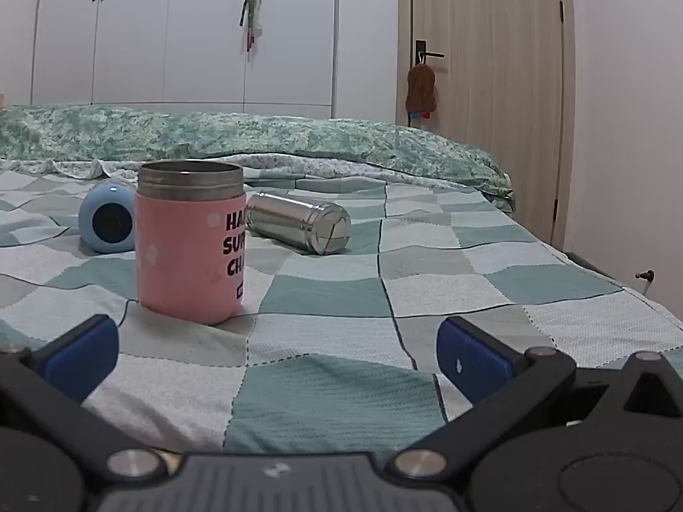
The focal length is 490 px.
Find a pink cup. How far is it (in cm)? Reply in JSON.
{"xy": [187, 202], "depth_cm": 31.8}
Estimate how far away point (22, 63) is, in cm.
238.4
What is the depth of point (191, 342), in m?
0.293
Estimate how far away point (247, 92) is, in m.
2.316
